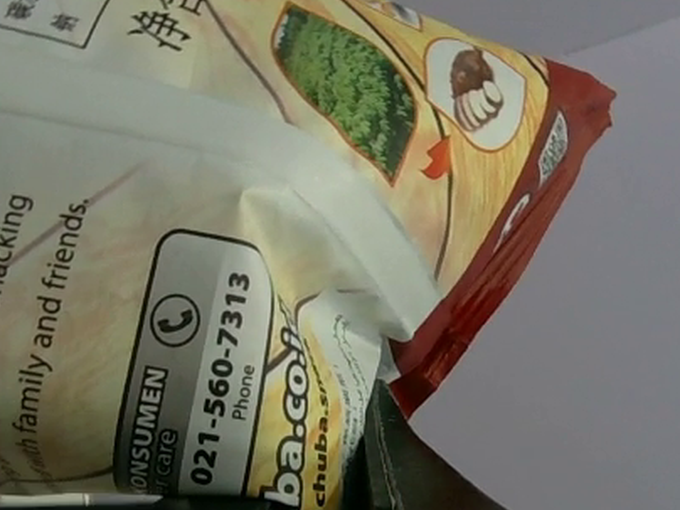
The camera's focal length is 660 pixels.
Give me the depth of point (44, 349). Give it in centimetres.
8.2 cm.

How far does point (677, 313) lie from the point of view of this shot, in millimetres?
517 mm.

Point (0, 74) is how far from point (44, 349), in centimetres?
3.8 cm.

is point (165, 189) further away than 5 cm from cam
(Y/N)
Y.

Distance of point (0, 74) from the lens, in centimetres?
9.1 cm.

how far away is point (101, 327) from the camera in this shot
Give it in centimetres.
8.4 cm.

